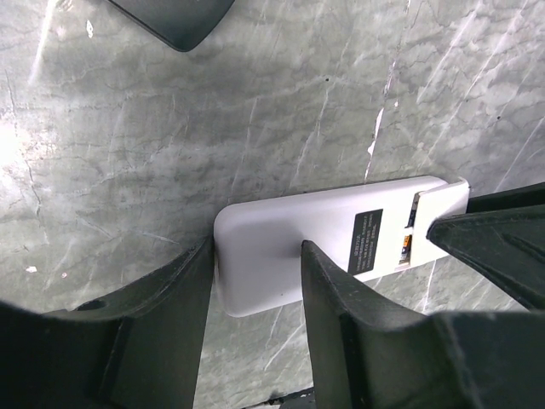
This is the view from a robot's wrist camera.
- Please find the distance between the black label and the gripper's fingertips. I need it in centimeters.
- 5.6cm.
